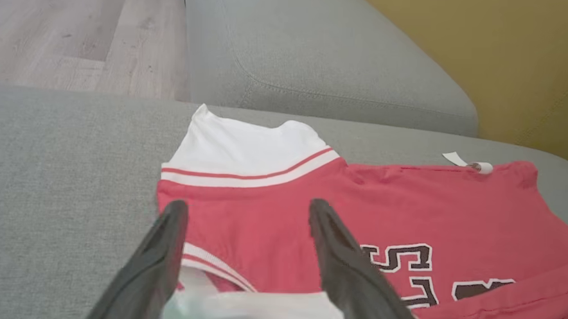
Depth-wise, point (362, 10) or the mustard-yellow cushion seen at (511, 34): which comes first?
mustard-yellow cushion seen at (511, 34)
